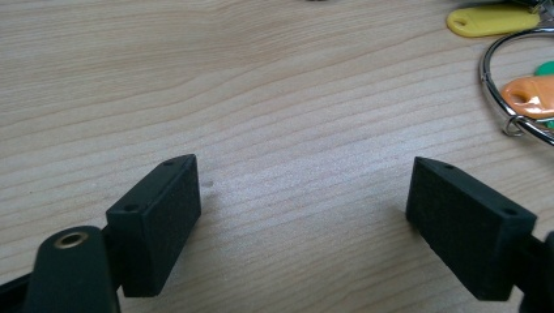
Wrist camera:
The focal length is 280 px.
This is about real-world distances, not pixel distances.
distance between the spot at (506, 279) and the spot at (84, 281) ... 86 millimeters
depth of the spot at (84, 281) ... 49 millimeters
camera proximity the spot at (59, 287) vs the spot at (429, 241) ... The spot at (59, 287)
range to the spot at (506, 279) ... 63 millimeters
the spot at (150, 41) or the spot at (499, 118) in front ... The spot at (499, 118)
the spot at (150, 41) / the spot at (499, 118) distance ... 172 millimeters
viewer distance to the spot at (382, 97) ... 131 millimeters
